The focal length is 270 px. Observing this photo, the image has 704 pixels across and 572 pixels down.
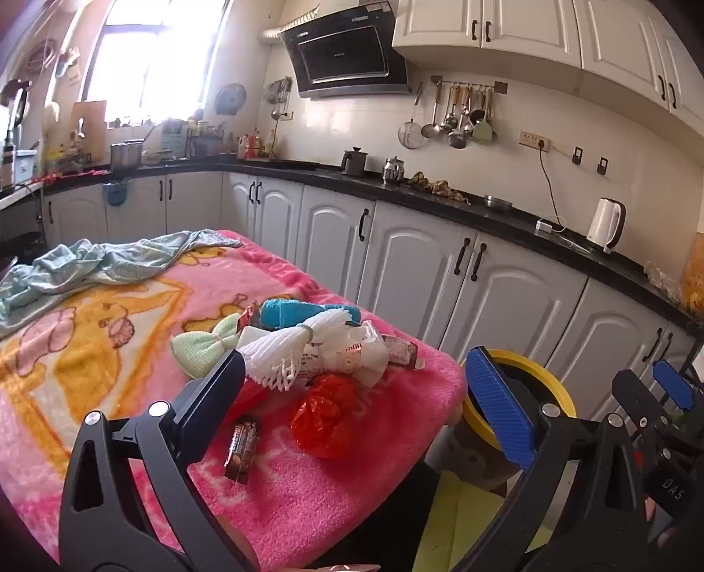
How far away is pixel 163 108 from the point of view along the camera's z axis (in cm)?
138.1

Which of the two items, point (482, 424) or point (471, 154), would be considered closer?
point (482, 424)

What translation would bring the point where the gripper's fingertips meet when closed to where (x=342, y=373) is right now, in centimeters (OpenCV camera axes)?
(-1.1, 6.6, 14.9)

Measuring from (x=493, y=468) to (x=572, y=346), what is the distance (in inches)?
22.28

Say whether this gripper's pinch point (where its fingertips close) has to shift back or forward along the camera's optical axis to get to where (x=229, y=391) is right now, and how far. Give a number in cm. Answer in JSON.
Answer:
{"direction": "back", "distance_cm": 3.9}

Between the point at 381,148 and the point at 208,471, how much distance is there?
5.432ft

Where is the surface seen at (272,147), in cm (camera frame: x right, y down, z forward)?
(-68.0, -113.5, 205.2)

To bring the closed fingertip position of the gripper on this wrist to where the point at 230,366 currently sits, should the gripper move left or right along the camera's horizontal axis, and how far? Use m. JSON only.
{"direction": "left", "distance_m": 0.048}

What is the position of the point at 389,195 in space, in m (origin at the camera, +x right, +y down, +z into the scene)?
(0.133, -0.299, 0.924)

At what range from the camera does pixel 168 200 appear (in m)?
1.353

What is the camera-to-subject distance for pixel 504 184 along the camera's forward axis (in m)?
1.124

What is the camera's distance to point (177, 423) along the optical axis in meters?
0.062

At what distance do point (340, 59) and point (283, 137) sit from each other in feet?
2.858

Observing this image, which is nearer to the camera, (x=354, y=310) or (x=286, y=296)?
(x=354, y=310)

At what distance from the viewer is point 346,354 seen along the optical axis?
28.0cm

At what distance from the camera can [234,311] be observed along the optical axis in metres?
0.418

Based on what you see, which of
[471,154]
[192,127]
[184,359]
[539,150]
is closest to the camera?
[184,359]

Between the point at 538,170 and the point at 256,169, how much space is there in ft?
4.813

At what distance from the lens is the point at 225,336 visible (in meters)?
0.309

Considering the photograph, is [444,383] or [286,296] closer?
[444,383]

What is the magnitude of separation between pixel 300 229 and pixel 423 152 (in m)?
0.793

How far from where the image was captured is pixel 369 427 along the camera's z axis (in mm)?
264

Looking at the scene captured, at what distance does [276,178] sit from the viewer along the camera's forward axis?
4.212ft

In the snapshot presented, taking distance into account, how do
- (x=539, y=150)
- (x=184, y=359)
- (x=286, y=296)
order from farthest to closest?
(x=539, y=150), (x=286, y=296), (x=184, y=359)

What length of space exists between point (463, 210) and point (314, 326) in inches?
26.69

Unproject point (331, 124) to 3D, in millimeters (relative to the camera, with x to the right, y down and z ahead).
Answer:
(-143, -1075, 1657)

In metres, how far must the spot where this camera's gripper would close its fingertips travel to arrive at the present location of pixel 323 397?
0.126
